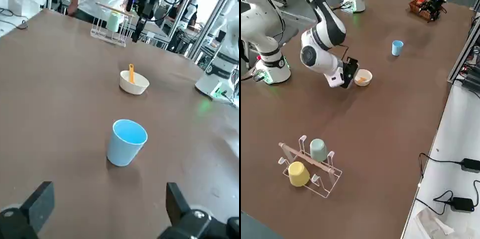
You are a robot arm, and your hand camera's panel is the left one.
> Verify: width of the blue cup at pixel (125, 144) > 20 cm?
No.
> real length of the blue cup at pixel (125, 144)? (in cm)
10.3
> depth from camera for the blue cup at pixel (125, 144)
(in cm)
37.2
